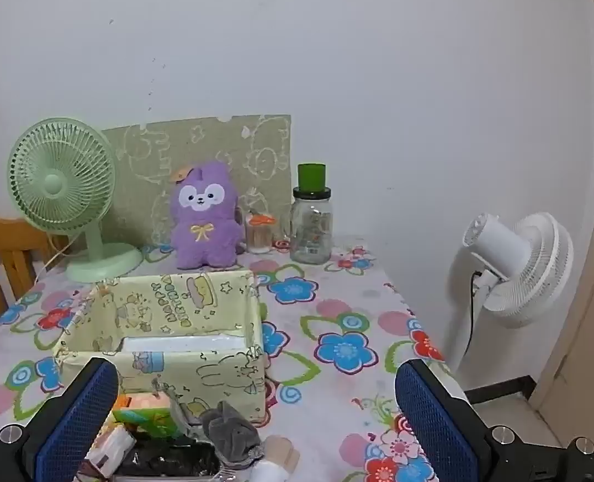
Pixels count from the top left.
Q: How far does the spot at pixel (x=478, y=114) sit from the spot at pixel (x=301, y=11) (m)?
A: 0.489
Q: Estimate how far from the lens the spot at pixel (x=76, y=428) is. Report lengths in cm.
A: 6.1
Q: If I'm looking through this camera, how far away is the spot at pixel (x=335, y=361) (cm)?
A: 39.3
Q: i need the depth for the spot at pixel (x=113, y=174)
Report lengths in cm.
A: 51.1
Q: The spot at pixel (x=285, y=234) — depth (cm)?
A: 76.9
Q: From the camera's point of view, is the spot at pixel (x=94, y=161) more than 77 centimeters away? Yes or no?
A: No
